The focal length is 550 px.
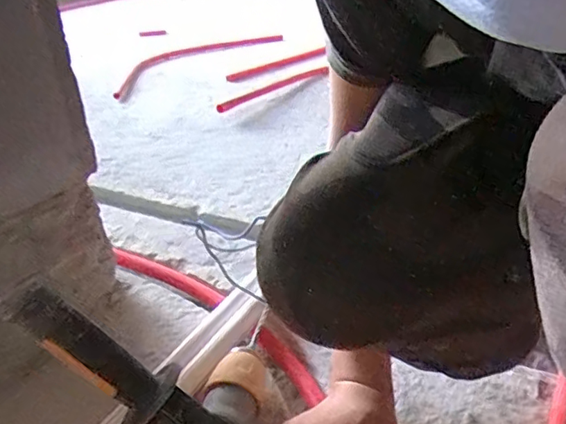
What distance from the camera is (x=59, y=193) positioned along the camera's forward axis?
64.2cm

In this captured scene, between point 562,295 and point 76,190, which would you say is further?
point 76,190

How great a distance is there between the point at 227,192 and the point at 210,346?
16.69 inches

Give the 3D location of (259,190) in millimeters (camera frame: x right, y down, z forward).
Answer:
(-41, -37, 965)

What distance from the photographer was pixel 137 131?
1296mm

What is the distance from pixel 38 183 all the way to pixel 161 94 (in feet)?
3.21

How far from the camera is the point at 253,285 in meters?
0.67

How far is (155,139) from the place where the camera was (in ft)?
4.08

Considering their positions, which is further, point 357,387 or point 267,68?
point 267,68

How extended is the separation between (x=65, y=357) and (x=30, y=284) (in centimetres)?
25.4

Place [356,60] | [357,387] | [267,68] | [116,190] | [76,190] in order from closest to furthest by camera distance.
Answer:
[356,60] → [357,387] → [76,190] → [116,190] → [267,68]

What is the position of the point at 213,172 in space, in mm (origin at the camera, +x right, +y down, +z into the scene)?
(-133, -75, 1055)

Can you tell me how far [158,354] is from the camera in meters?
0.61

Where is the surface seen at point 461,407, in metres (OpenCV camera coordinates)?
(0.166, 0.182, 0.512)

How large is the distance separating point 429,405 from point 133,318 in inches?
14.39

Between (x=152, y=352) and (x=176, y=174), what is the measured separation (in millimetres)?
499

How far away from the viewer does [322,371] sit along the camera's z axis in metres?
0.57

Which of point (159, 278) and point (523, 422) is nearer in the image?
point (523, 422)

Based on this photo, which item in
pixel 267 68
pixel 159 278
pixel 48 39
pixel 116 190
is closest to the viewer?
pixel 48 39

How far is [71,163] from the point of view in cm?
64.3

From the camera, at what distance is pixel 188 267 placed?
0.78 m

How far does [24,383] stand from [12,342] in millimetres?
49

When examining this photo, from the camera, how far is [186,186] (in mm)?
1007
